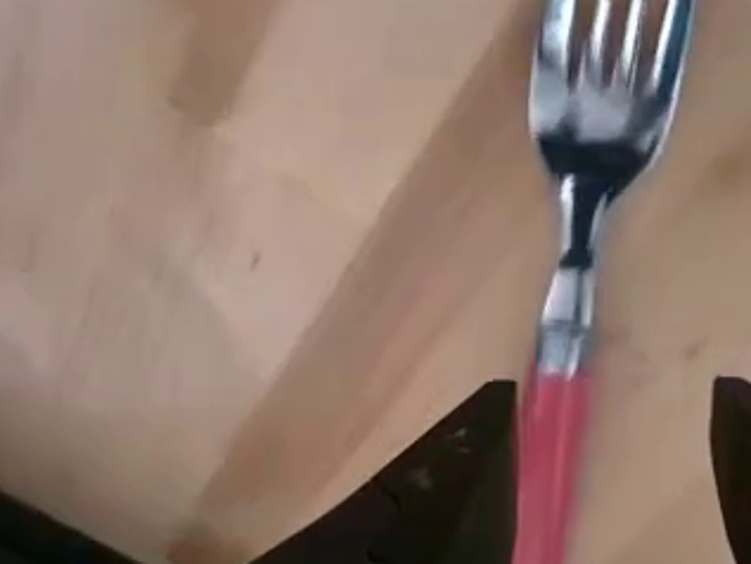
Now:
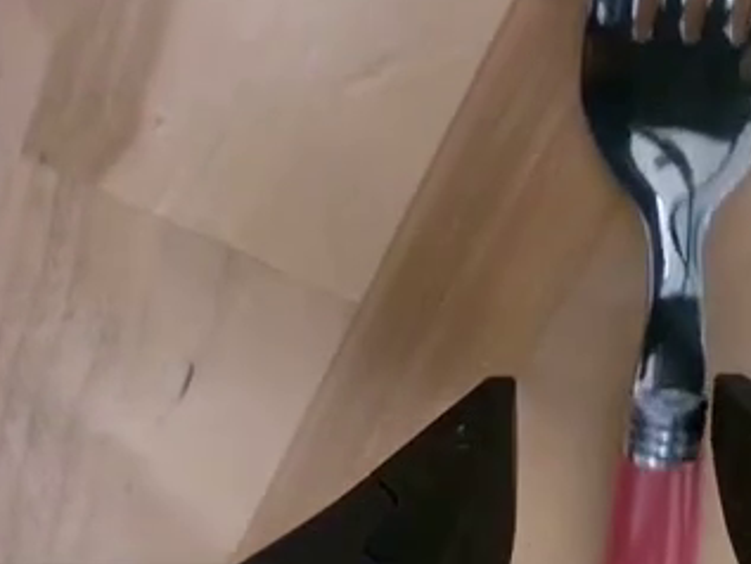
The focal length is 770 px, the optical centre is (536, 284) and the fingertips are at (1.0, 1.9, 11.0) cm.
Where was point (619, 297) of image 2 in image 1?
[541, 250]
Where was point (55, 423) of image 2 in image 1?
[169, 278]
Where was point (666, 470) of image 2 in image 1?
[562, 377]
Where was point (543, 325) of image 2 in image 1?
[489, 264]
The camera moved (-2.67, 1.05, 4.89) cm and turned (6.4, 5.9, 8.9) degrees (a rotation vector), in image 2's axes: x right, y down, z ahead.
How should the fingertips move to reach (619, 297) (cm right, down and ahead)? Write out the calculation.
Same point in image 1: (541, 250)
Lens distortion: small
Without the rotation = (541, 250) rotated by (-6.4, -5.9, -8.9) degrees = (463, 342)
Parallax in x = 463 − 619 = -156 px
Pixels from centre = 463 − 536 = -73 px
Depth = (focal length × move right − pixels from centre × move ahead) / parallax = (770 × (-2.67) − (-73) × 4.89) / (-156) = (-2055.9 − (-356.97)) / (-156) = -1698.93 / (-156) = 10.9 cm
Right of the camera = (x − centre x) × depth / focal length = (619 − 536) × 10.9 / 770 = 1.2 cm
Down from the camera = (y − centre y) × depth / focal length = (297 − 284) × 10.9 / 770 = 0.2 cm
Offset = (right, down, depth) − fingertips = (1.2, 0.2, 10.9) − (1.0, 1.9, 11.0) = (0.2, -1.7, -0.1) cm
If I closed now, would that point be between the fingertips? maybe
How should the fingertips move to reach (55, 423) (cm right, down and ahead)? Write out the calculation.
Same point in image 1: (169, 278)
Lens distortion: small
Without the rotation = (169, 278) rotated by (-6.4, -5.9, -8.9) degrees = (73, 434)
Parallax in x = 73 − 55 = 18 px
Pixels from centre = 73 − 536 = -463 px
Depth = (focal length × move right − pixels from centre × move ahead) / parallax = (770 × (-2.67) − (-463) × 4.89) / 18 = (-2055.9 − (-2264.07)) / 18 = 208.17 / 18 = 11.6 cm
Right of the camera = (x − centre x) × depth / focal length = (55 − 536) × 11.6 / 770 = -7.2 cm
Down from the camera = (y − centre y) × depth / focal length = (423 − 284) × 11.6 / 770 = 2.1 cm
Offset = (right, down, depth) − fingertips = (-7.2, 2.1, 11.6) − (1.0, 1.9, 11.0) = (-8.2, 0.2, 0.6) cm
If I closed now, would that point be between the fingertips? no
